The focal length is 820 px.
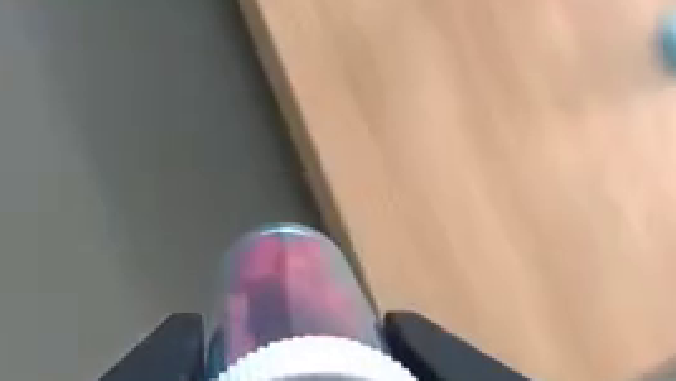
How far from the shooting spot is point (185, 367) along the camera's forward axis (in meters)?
0.085

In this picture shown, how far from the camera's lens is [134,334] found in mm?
253

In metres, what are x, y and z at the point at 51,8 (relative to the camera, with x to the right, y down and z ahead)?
(-0.094, -0.060, 0.261)

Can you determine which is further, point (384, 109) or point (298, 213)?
point (298, 213)

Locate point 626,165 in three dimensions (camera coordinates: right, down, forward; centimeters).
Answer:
(9.2, -0.8, 27.9)

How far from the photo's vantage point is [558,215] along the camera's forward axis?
266 mm

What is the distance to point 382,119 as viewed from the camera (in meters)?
0.250

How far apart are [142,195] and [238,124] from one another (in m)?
0.042

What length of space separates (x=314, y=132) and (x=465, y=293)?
0.215 feet

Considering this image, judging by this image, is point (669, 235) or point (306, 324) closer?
point (306, 324)

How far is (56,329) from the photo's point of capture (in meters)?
0.244

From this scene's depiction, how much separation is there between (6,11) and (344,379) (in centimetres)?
22.5

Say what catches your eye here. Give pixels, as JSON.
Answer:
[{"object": "small pink medicine bottle", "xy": [281, 293]}]

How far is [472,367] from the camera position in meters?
0.090

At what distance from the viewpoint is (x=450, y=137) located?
25.6 centimetres

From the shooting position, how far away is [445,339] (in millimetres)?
99

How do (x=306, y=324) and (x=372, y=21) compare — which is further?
(x=372, y=21)

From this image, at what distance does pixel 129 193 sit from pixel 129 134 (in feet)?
0.063
